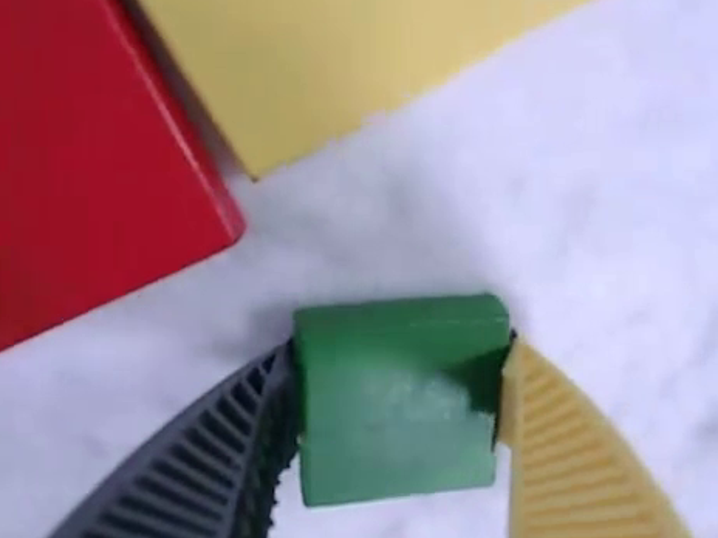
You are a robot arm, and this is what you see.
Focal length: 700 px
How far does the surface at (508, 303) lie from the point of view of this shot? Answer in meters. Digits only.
0.122
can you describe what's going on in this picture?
a gripper with one dark finger and one yellowish finger is holding or closing around a small green block. a red block and a yellow block are partly in view at the upper left, and everything sits over a pale, whitish surface.
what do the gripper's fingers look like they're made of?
probably plastic or rubber
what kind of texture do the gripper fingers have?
ridged, with parallel ribs
